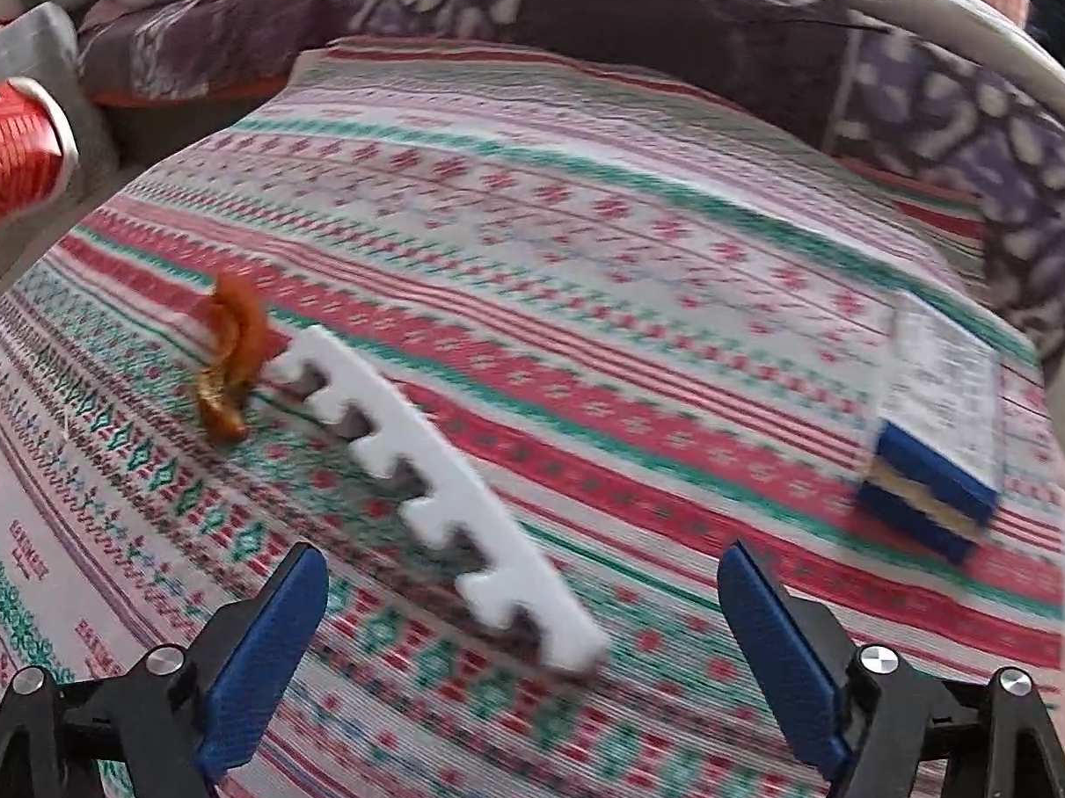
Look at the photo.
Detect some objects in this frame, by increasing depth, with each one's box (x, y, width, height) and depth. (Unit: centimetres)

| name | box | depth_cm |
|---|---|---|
| blue and white box | [858, 294, 145, 269] | 13.4 |
| orange plastic object | [194, 273, 76, 169] | 18.8 |

